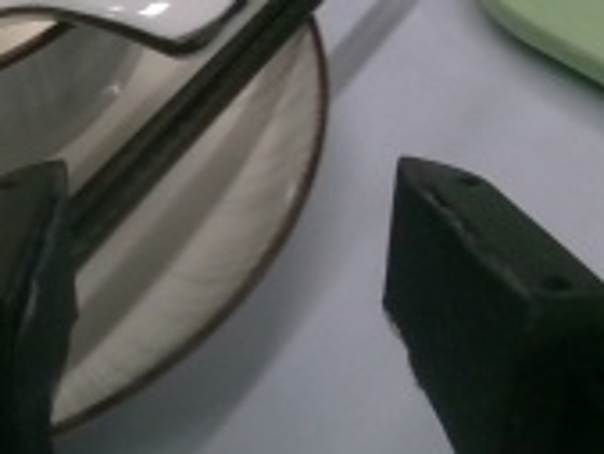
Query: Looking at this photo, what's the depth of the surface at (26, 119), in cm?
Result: 13 centimeters
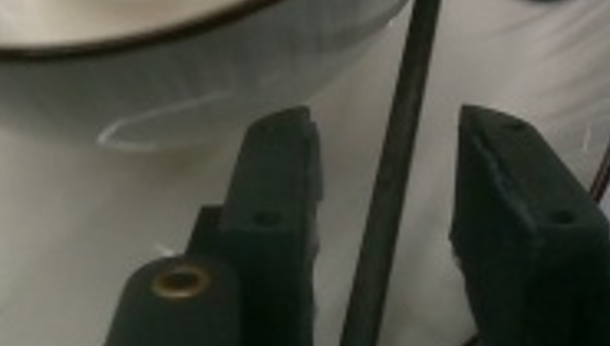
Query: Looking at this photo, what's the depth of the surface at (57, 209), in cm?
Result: 15 centimeters
